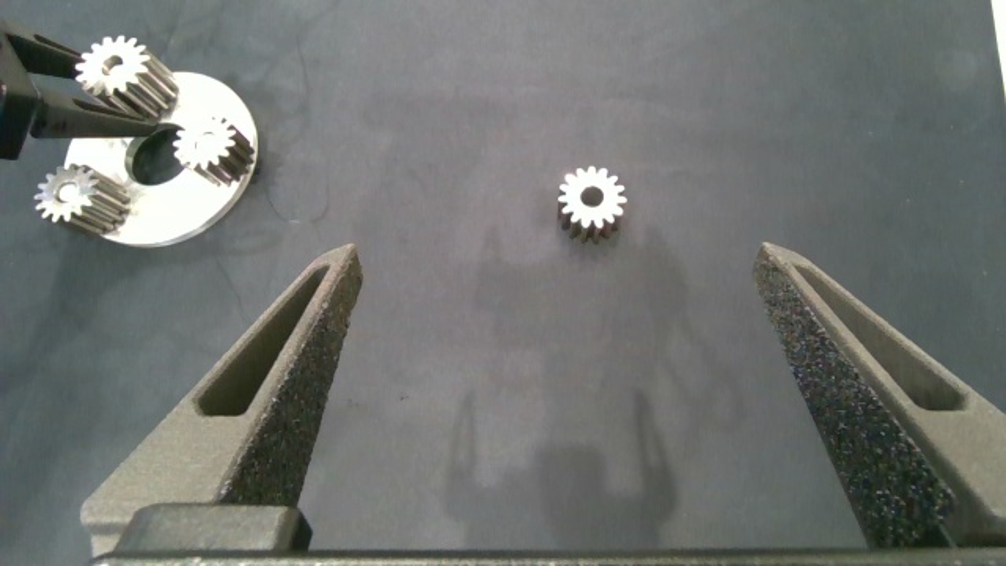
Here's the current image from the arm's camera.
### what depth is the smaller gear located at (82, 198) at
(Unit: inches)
roughly 12.8 in

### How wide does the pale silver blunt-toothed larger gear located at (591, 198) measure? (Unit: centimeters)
roughly 3.9 cm

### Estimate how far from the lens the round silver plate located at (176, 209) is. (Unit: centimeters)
roughly 35.3 cm

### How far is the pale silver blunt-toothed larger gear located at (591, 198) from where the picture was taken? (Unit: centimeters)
roughly 32.8 cm

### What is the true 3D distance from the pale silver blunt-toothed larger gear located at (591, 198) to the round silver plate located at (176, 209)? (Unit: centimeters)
roughly 28.5 cm

